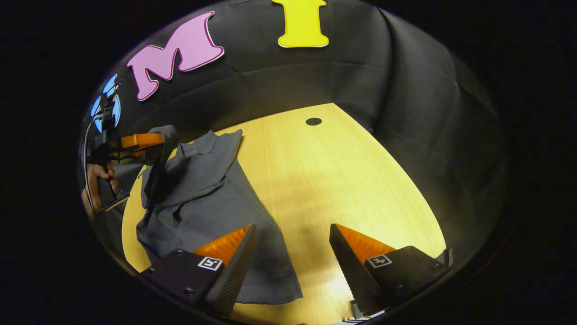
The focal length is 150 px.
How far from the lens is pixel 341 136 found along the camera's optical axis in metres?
0.390

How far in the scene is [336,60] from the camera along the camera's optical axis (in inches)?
13.78

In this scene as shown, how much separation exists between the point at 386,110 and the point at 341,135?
288mm

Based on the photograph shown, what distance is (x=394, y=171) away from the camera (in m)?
0.272

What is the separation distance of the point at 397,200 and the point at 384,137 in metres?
0.393

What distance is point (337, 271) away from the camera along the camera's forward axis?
163mm

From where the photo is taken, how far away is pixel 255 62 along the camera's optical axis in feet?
1.049

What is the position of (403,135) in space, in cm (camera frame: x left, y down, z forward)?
(-42.1, -12.8, 40.0)

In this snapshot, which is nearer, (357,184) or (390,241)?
(390,241)

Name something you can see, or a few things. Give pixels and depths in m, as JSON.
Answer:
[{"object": "wooden table", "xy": [343, 180], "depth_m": 0.288}]

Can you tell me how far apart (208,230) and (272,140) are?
33.4cm

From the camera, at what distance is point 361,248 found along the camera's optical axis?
0.276ft

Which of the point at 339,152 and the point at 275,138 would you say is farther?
the point at 275,138

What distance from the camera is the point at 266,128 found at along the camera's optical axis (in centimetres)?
49.7

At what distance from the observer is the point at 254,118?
556mm

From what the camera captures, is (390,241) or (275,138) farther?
(275,138)

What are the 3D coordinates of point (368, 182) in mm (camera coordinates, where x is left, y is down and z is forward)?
(-167, 38, 271)

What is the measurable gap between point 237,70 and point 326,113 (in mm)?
360
